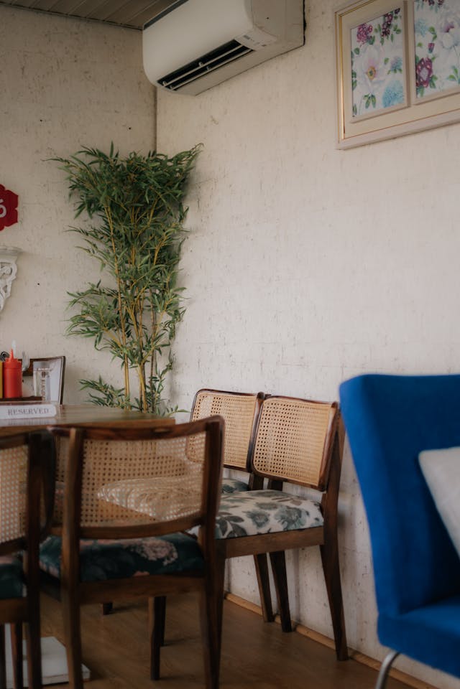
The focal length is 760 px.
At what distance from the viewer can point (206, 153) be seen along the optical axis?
398cm

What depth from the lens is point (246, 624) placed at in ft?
10.7

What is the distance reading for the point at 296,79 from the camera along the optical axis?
3357 mm

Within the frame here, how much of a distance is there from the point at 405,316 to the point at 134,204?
187cm

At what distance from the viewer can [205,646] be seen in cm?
222

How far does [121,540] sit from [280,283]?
63.9 inches

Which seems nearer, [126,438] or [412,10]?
[126,438]

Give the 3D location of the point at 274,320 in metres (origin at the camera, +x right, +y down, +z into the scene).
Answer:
(0.21, -0.11, 3.48)

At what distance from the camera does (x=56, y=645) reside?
9.44 ft

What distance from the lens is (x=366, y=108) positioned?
2.91 meters

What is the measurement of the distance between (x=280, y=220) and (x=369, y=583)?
1.61 m

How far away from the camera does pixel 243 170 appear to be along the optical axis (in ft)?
12.2

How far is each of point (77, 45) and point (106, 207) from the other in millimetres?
988

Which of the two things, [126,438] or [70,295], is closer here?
[126,438]

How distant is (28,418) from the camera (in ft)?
8.45

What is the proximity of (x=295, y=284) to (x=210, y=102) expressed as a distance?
1.22 m

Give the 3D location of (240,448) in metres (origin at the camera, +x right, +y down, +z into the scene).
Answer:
(0.04, 0.45, 3.27)

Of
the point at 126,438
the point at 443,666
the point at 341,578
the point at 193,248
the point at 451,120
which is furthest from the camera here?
the point at 193,248

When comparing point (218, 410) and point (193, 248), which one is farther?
point (193, 248)

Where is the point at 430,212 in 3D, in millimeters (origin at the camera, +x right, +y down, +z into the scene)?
(713, -468, 2695)

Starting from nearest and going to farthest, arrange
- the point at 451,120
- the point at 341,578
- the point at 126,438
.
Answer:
the point at 126,438
the point at 451,120
the point at 341,578

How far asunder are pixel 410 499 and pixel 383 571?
186 millimetres

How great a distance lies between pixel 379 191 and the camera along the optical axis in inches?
115
